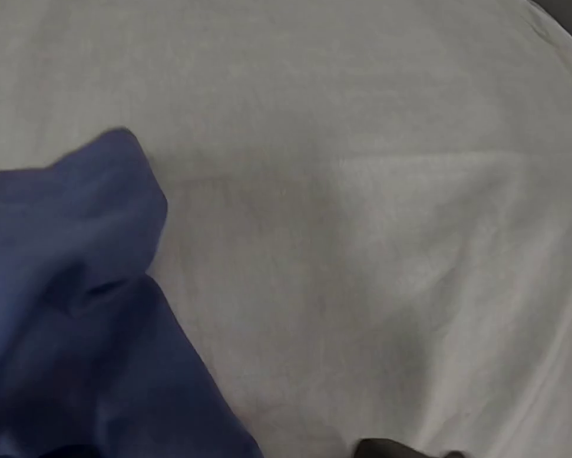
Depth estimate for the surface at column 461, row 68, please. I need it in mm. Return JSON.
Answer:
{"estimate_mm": 205}
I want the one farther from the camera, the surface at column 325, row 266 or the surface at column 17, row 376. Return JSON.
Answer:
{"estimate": "surface at column 325, row 266"}
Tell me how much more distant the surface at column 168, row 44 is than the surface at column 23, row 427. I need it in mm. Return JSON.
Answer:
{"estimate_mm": 95}
